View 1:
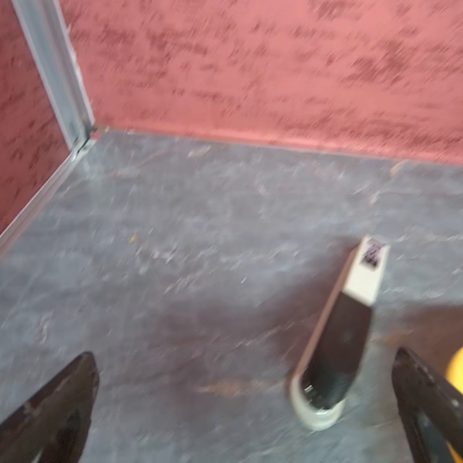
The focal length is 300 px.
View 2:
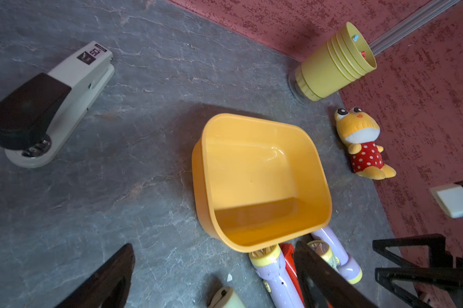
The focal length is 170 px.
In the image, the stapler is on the left.
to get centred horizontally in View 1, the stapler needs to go left.
